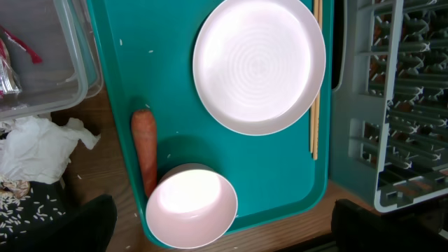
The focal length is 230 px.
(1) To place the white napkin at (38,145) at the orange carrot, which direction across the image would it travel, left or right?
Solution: right
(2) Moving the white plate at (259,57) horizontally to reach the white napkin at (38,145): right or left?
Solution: left
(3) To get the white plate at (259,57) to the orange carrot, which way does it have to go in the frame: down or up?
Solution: down
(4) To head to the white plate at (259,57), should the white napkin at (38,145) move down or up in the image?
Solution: up
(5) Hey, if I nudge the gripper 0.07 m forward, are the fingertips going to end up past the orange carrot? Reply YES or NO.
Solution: NO
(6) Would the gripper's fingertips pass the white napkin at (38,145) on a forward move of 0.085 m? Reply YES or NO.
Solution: NO
